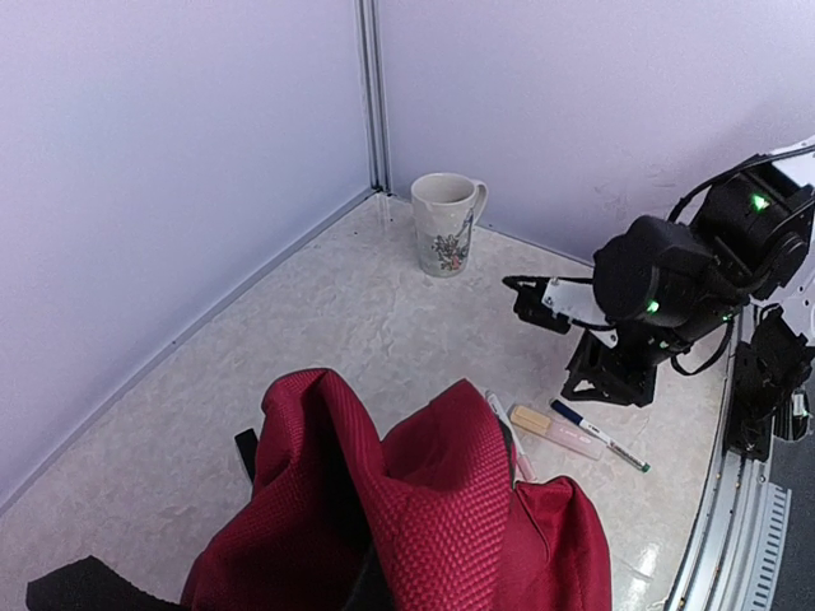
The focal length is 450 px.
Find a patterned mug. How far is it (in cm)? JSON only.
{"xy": [451, 228], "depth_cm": 62.5}
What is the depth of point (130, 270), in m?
0.535
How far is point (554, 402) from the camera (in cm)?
51.7
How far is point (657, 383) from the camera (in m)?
0.531
